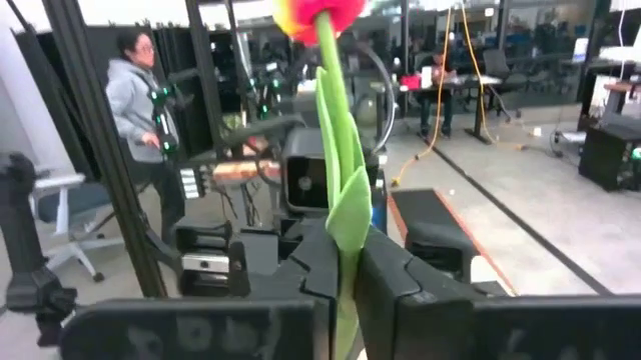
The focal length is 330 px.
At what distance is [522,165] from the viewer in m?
3.340

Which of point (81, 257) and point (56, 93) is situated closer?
point (81, 257)

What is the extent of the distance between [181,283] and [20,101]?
14.632 feet

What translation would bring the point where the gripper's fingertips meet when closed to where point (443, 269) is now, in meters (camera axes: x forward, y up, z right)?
(0.085, -0.037, 0.064)

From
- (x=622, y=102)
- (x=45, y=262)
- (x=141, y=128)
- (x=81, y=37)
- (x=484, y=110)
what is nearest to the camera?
(x=81, y=37)

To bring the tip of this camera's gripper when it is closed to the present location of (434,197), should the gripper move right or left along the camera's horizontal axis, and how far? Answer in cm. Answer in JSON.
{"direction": "right", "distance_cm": 101.2}

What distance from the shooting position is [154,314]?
0.110ft

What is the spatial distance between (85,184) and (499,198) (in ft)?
10.858

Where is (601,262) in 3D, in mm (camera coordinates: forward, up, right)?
(1964, -523, 1723)

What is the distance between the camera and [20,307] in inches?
24.69

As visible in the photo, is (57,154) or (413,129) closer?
(57,154)

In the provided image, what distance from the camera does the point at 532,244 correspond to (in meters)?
2.185

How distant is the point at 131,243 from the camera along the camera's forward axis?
59.6 cm

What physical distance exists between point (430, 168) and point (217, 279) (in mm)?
3530

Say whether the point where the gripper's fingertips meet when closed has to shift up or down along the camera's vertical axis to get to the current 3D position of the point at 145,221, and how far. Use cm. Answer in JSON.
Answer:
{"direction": "down", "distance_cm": 6.4}

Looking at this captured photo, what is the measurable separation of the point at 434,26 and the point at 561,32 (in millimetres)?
1607

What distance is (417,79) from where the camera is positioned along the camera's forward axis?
151.53 inches

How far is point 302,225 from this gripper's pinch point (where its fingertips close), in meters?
0.099

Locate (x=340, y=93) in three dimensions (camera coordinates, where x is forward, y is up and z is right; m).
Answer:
(0.097, 0.025, 0.006)

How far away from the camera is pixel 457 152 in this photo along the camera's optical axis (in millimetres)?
3862

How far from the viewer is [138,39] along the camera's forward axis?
1925 millimetres

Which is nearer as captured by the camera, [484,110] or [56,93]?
[56,93]

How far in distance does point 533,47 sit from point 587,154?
1.966m

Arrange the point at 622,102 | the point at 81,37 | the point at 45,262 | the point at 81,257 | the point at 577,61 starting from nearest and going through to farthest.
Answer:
the point at 81,37 < the point at 45,262 < the point at 81,257 < the point at 622,102 < the point at 577,61

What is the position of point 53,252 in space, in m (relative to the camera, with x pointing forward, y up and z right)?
(2.417, -0.568, -1.988)

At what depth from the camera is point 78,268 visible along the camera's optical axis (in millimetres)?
2349

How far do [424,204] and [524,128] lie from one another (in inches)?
99.15
